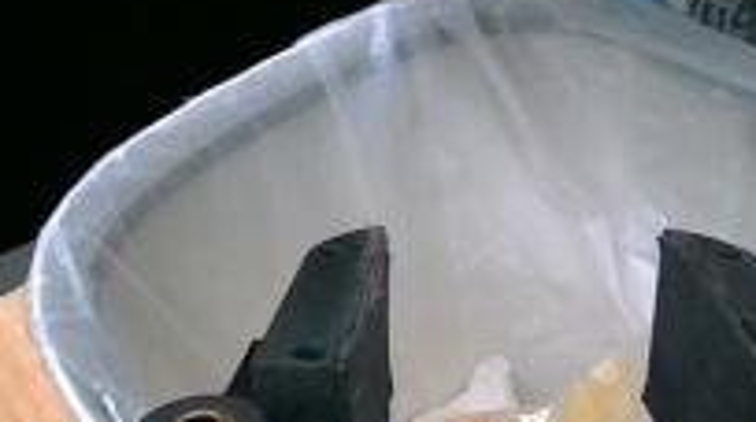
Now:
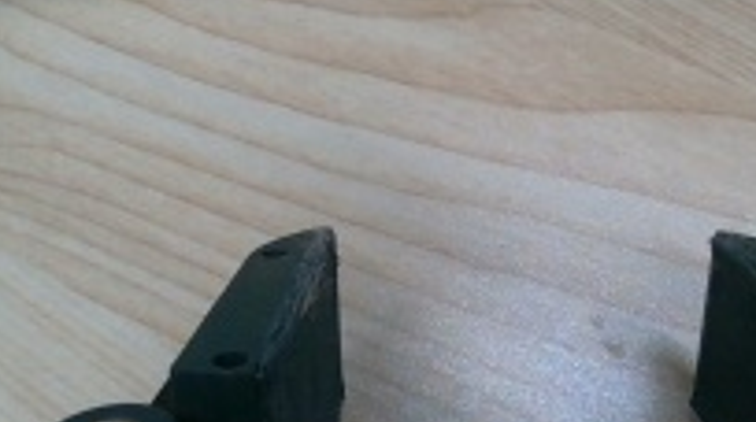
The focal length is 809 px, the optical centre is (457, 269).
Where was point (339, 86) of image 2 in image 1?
out of view
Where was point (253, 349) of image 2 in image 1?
on the gripper
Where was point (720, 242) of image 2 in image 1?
on the gripper
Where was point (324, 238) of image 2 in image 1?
on the gripper
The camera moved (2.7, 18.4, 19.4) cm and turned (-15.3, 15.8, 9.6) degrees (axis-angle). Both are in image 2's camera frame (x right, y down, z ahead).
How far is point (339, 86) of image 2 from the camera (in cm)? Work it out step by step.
Match in image 1: out of view, so can't triangulate
Estimated depth ~ 13.4 cm
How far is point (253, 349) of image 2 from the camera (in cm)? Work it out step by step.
Match in image 1: it moves with the camera, so can't triangulate
Estimated depth ~ 7.0 cm
